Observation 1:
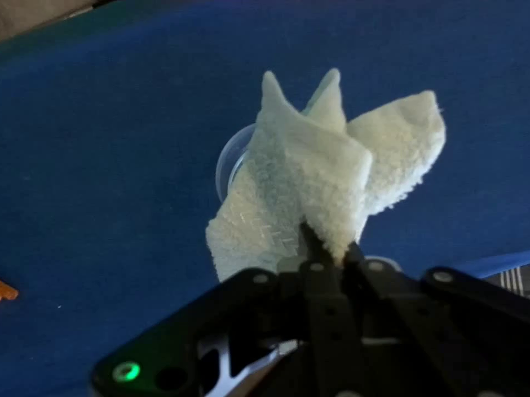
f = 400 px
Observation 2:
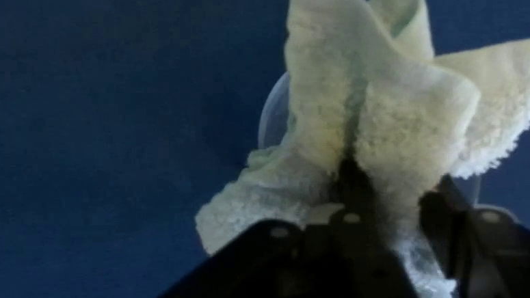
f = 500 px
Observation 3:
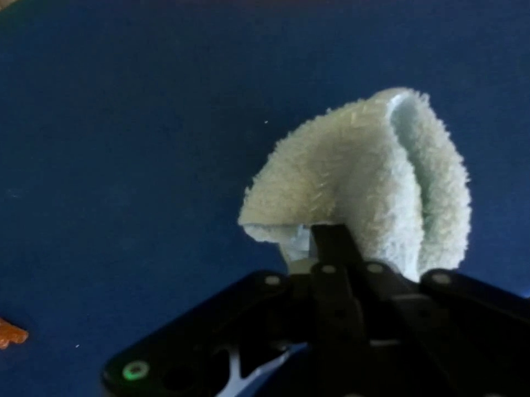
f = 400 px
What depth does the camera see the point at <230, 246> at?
29.4 centimeters
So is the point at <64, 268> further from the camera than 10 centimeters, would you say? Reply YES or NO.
YES
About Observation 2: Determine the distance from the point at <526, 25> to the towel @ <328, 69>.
16.1 centimeters
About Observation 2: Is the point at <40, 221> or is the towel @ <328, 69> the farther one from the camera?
the point at <40, 221>
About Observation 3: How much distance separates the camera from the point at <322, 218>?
17.9 centimeters
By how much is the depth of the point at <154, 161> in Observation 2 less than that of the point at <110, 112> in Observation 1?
6.0 centimeters
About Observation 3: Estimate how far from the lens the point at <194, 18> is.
25.6 centimeters
